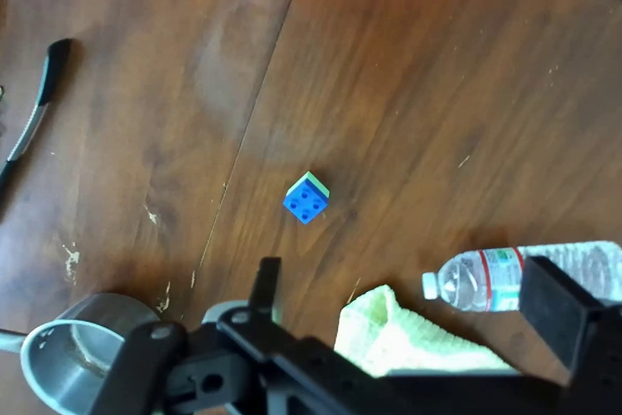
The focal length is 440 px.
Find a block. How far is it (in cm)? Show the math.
Location: (307, 201)
Edge pixels: (292, 213), (322, 183)
Size in pixels = √((322 − 292)² + (213 − 183)²) = 42 px
Real size ≈ 4.4 cm
Distance from the camera = focal length × real size / size in pixels = 440 × 4.4 / 42 = 46.1 cm
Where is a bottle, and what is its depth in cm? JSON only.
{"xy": [501, 277], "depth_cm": 43.9}
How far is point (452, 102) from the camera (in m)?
0.433
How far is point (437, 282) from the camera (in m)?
0.469
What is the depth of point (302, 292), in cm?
53.9
